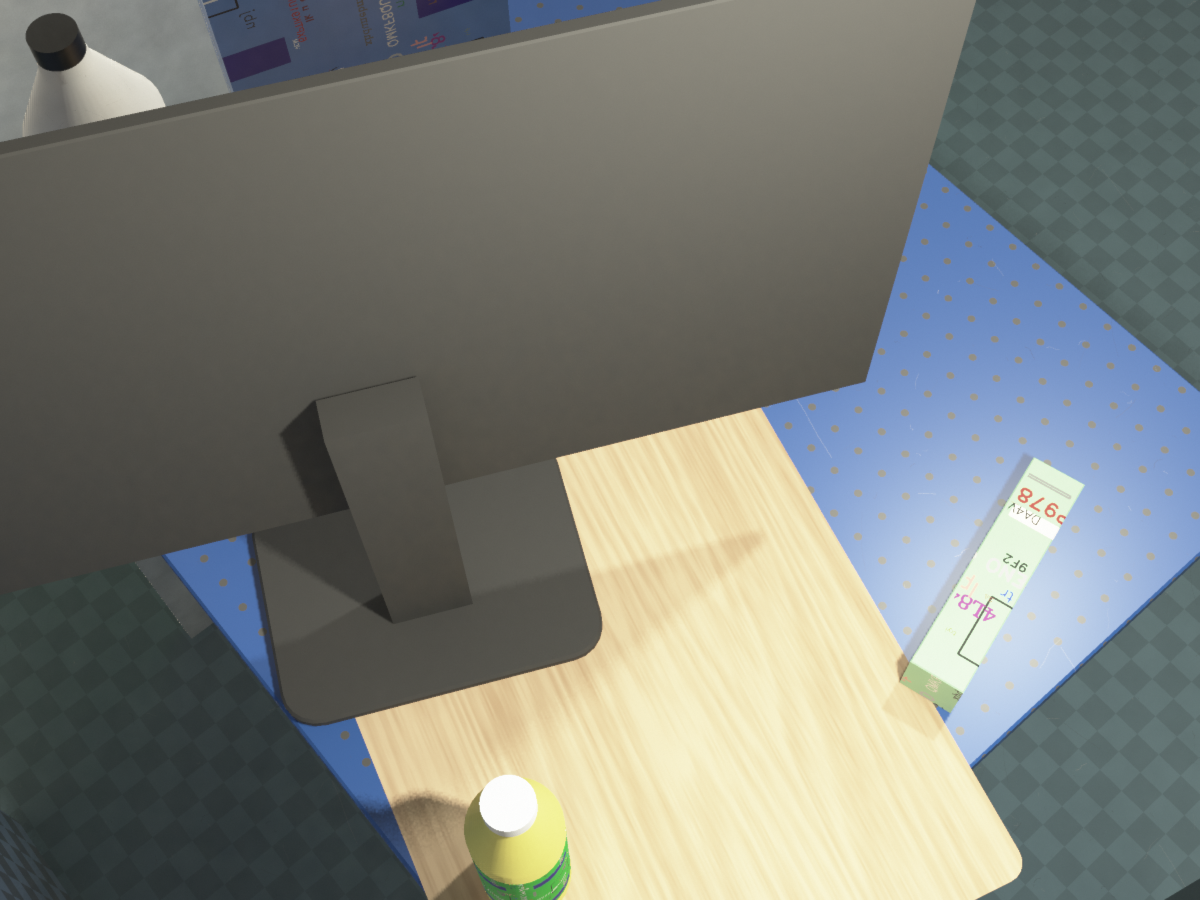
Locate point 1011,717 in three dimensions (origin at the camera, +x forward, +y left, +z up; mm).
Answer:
(1008, -271, -176)

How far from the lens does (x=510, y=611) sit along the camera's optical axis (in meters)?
1.035

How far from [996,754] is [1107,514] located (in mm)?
888

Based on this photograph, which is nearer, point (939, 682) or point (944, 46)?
point (944, 46)

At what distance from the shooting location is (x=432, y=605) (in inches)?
40.22

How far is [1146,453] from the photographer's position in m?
1.094

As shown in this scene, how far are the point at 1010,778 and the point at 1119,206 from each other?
892mm

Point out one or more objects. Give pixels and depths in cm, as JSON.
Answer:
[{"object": "box", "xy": [991, 585], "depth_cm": 100.3}]

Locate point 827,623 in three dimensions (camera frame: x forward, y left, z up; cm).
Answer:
(103.9, -15.5, -11.8)

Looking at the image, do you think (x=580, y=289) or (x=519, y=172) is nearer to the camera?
(x=519, y=172)

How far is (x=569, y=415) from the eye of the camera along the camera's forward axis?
35.22 inches

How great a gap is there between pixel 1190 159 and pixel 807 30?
1845 millimetres

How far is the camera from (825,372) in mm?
934

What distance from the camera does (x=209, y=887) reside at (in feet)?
5.989

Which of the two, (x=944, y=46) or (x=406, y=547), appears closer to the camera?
(x=944, y=46)

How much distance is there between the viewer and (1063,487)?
103.5cm

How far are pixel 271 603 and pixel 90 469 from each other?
10.11 inches

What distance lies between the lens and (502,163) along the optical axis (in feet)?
2.206
